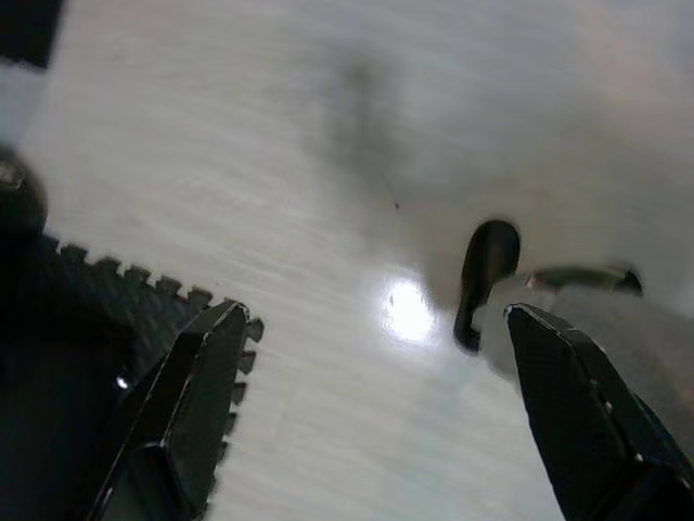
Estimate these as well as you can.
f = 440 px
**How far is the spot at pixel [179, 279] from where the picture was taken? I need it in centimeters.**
61.1cm.

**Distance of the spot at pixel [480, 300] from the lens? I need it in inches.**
The camera is 20.9in from the spot at pixel [480, 300].

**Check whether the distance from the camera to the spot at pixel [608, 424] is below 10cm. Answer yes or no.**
yes

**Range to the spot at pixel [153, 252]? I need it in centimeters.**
61.1cm, roughly.

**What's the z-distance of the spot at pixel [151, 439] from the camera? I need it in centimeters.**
About 6.6cm.

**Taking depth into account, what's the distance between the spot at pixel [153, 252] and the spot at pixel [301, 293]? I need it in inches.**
They're about 8.5in apart.

